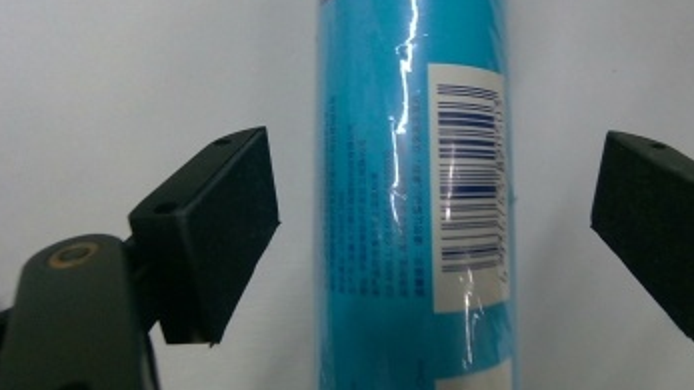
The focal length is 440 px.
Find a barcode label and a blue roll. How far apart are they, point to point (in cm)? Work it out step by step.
Barcode label: pixel (469, 187), depth ≈ 10.4 cm
Blue roll: pixel (413, 175), depth ≈ 10.2 cm
Offset in the image plane ≈ 1.4 cm
Depth offset = 10.4 − 10.2 = 0.2 cm
Total distance = √(offset in the image plane² + depth offset²) = √(1.4² + 0.2²) = 1.4 cm
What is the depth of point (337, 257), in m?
0.107
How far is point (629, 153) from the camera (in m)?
0.094
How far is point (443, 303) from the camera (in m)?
0.100
